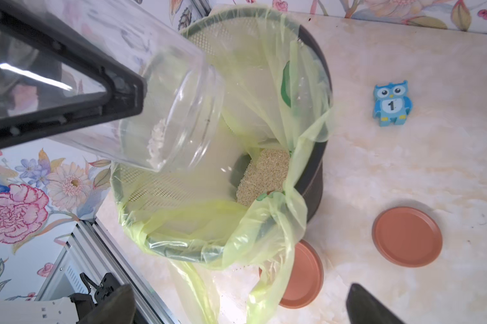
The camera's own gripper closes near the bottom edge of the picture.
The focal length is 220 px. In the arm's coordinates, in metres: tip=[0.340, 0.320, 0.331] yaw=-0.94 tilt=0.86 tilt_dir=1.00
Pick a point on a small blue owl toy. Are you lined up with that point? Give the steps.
Small blue owl toy: at (393, 103)
Where the gripper would land if lowered vertically: (280, 282)
Gap right in the image ~ 0.157 m
Gap up in the image ~ 0.247 m
Image right, in the arm's axes = (cos(yaw), sin(yaw)) = (cos(-0.94), sin(-0.94)) = (0.590, -0.808)
Image up, in the arm's axes = (-sin(yaw), cos(yaw)) = (0.808, 0.590)
Move = gap right * image right + gap up * image up = 0.157 * (0.590, -0.808) + 0.247 * (0.808, 0.590) = (0.292, 0.019) m
New position = tip + move = (0.340, 0.320) + (0.292, 0.019) = (0.632, 0.339) m
Distance to move = sqrt(0.292**2 + 0.019**2) = 0.293 m
Lined up (within 0.02 m)? 0.293 >= 0.02, so no
